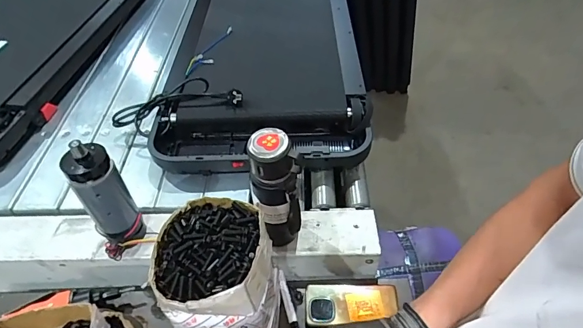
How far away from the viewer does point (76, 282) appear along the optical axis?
2.581ft

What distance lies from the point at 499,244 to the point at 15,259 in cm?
80.1

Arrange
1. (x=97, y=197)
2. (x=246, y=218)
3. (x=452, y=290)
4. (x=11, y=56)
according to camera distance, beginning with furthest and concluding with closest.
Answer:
(x=11, y=56) → (x=97, y=197) → (x=246, y=218) → (x=452, y=290)

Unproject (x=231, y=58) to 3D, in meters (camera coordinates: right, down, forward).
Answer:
(-0.189, -0.336, 1.253)

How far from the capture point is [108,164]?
0.620 metres

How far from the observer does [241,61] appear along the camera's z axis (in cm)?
125.6

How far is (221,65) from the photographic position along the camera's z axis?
50.64 inches

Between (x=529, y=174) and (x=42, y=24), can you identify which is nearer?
(x=42, y=24)

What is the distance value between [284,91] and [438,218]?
33.64 inches

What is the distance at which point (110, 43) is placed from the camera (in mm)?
1238

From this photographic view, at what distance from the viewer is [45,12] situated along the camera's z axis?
3.858 ft

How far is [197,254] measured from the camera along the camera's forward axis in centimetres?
51.2

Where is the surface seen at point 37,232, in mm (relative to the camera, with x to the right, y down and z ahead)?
(-493, 134, 765)

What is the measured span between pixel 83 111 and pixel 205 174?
418 mm

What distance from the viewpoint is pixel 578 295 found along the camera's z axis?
0.268 meters

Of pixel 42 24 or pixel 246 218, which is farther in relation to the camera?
pixel 42 24

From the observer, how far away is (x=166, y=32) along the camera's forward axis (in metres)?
1.265

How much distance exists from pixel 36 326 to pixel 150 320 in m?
0.174

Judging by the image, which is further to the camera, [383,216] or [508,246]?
[383,216]

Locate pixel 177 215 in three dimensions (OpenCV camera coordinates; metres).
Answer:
(-0.162, 0.073, 0.558)

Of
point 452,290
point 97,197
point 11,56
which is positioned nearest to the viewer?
point 452,290

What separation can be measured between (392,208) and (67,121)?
1.259 m

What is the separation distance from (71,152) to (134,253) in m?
0.229
